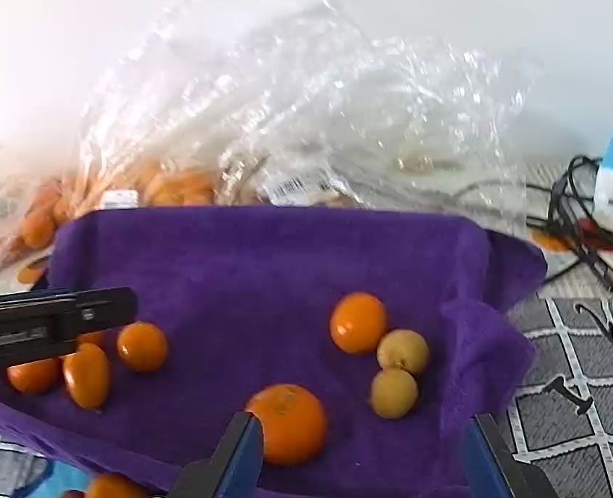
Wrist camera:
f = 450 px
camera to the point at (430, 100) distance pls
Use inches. Along the camera's viewing axis, the point at (430, 100) is 13.5 in out.
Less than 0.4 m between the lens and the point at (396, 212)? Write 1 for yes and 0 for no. 1
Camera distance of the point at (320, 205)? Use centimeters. The point at (320, 205) appears at a camera distance of 32.2 cm.
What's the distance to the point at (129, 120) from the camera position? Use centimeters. The distance from the camera to the point at (129, 120) is 41.3 cm.
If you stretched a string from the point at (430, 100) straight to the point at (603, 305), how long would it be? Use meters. The point at (430, 100) and the point at (603, 305) sit about 0.209 m from each other.
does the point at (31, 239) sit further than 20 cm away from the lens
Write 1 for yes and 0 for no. 1
